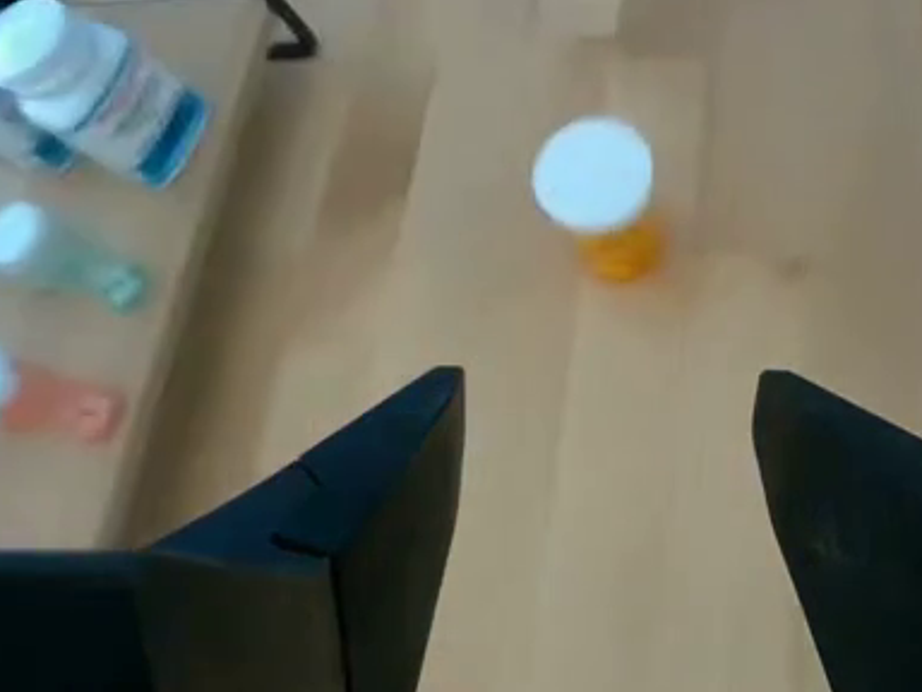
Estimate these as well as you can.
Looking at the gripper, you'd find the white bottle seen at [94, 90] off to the left in this shot.
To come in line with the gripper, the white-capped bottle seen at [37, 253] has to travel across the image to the right.
